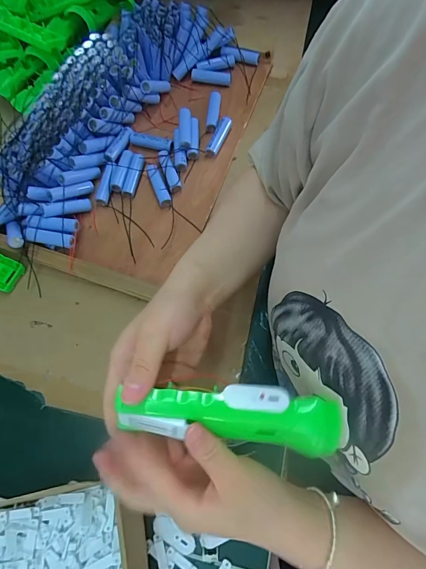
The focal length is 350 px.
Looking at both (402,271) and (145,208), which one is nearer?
(402,271)

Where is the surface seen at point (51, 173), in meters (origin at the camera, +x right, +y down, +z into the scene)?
(-0.220, -0.152, 0.474)

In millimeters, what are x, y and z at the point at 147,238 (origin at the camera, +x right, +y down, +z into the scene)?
(-93, -66, 494)

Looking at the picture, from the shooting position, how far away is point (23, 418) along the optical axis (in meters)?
0.42

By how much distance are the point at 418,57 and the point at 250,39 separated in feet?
1.87

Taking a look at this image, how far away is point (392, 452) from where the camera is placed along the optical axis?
0.23 metres

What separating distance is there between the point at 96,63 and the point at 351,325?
0.53 meters

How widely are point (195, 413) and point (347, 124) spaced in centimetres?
22.2

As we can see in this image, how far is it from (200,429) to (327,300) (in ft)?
0.43

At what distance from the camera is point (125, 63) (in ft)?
1.68

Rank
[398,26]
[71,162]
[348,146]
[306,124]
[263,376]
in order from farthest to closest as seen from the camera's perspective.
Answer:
1. [71,162]
2. [263,376]
3. [306,124]
4. [348,146]
5. [398,26]

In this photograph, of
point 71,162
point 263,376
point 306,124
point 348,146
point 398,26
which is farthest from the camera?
point 71,162

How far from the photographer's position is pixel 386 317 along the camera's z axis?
0.717ft

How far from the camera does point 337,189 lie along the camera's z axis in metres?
0.24

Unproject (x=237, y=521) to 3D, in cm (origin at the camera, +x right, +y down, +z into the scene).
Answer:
(1.8, 17.0, 25.4)

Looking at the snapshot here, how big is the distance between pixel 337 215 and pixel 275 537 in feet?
0.77

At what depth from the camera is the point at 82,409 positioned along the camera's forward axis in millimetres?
429

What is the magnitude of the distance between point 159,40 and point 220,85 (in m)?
0.11

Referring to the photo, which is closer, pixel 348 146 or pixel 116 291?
pixel 348 146

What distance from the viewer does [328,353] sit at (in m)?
0.26

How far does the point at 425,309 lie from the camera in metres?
0.20

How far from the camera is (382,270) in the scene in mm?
214

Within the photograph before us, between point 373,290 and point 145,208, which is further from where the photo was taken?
point 145,208
